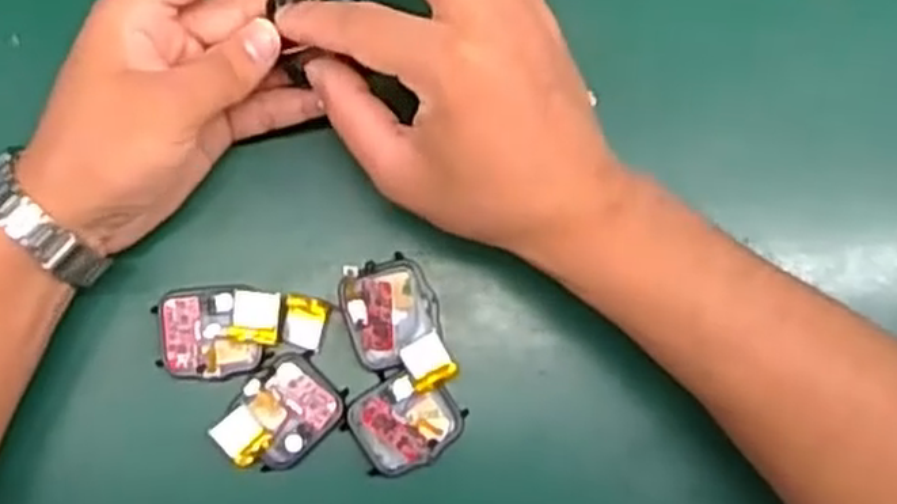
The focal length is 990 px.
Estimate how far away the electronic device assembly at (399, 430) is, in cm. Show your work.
Endpoints: (371, 473), (463, 410)
Physical span ≈ 4.8 cm
Span in the image = sqrt((463 - 371)^2 + (473 - 410)^2) = 112 px
Depth = focal length * physical span / span in the image = 990 * 4.8 / 112 = 42.4 cm
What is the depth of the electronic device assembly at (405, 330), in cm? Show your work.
Endpoints: (377, 262), (416, 390)
Physical span ≈ 5.7 cm
Span in the image = sqrt((416 - 377)^2 + (390 - 262)^2) = 134 px
Depth = focal length * physical span / span in the image = 990 * 5.7 / 134 = 42.1 cm
